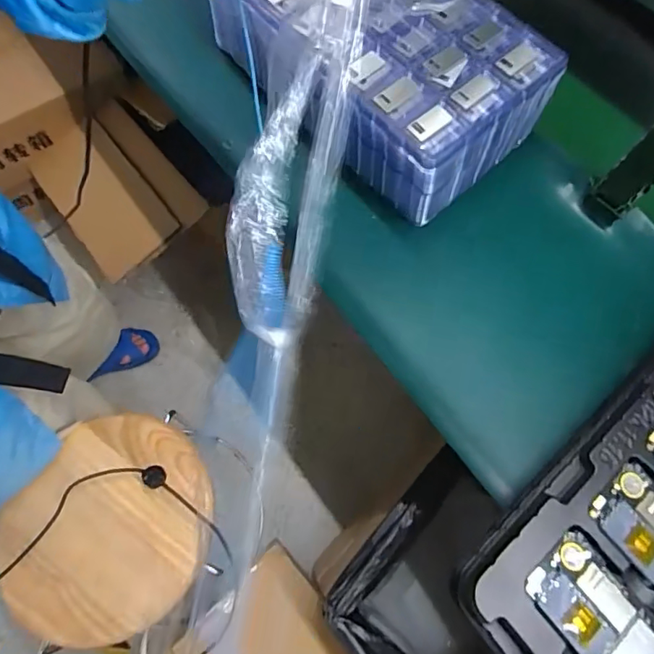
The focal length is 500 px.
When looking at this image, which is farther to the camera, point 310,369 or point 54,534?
point 310,369

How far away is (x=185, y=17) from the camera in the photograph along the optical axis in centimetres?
64.1

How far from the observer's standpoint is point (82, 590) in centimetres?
70.4

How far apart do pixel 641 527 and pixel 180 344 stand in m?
1.089

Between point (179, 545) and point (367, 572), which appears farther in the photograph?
point (179, 545)

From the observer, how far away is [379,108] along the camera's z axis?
18.83 inches

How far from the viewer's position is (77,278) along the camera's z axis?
87.3 centimetres

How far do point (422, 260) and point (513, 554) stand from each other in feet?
1.045

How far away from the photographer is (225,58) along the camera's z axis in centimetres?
65.3

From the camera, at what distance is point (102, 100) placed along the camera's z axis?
114.6cm

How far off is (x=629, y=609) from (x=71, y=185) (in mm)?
1298

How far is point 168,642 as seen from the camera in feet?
2.354

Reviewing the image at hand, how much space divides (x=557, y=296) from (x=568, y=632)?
328 millimetres

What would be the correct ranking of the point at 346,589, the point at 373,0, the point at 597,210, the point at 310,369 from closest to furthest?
the point at 373,0
the point at 597,210
the point at 346,589
the point at 310,369

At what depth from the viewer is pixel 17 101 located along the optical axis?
1.056 metres

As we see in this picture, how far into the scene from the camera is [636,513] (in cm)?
44.8

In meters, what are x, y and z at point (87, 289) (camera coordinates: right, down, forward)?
(-0.415, -0.072, 0.876)

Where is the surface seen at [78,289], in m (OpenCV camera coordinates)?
(-0.422, -0.071, 0.860)

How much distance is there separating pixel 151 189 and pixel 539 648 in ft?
3.504

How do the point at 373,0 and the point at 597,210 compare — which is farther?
the point at 597,210

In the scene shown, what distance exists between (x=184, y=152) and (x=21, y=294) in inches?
22.78

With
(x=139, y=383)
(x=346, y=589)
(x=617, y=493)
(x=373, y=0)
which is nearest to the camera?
(x=617, y=493)

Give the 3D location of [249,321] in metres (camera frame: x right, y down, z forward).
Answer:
(-0.042, -0.005, 0.276)
